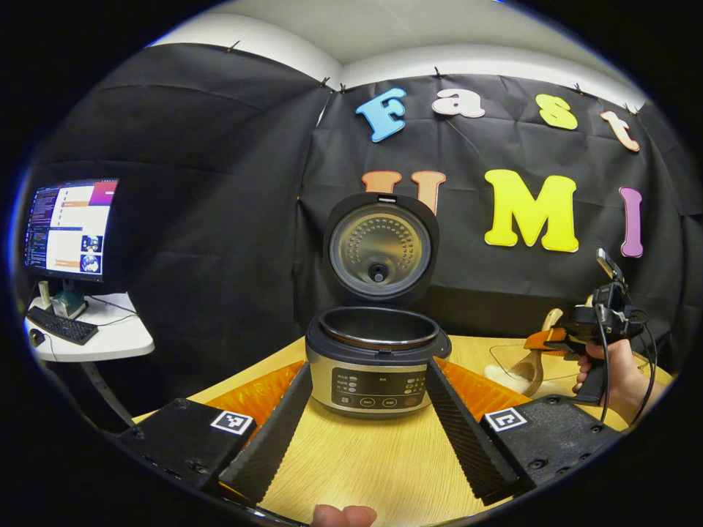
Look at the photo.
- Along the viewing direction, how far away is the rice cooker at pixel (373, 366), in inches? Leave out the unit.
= 9.6
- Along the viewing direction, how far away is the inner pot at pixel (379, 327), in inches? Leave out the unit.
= 16.7
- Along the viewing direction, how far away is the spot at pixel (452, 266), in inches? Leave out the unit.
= 27.4
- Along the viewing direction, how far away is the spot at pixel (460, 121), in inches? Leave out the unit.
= 26.3
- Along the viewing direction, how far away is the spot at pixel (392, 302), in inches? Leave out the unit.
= 18.0
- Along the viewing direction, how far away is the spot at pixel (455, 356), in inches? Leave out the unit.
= 20.6
